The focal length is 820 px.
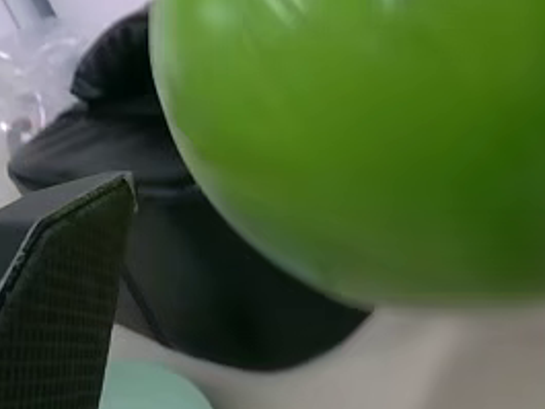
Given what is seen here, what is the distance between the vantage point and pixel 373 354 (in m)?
0.335

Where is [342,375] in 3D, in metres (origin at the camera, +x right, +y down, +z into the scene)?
(0.029, 0.069, 0.333)

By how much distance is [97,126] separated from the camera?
0.408 metres

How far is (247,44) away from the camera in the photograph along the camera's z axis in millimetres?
81

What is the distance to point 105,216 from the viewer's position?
0.088 m

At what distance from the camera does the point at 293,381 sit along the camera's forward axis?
1.127 ft

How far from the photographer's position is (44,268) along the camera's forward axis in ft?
0.243

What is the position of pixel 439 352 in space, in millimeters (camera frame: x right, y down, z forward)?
(65, 57, 319)

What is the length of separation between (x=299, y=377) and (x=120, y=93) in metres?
0.165

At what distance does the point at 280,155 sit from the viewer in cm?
8.5

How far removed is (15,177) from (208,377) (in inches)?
5.29

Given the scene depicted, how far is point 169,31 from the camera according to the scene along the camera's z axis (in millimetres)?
89

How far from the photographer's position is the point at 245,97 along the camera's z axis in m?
0.083

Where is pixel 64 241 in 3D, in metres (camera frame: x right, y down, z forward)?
(-0.020, 0.003, 0.079)
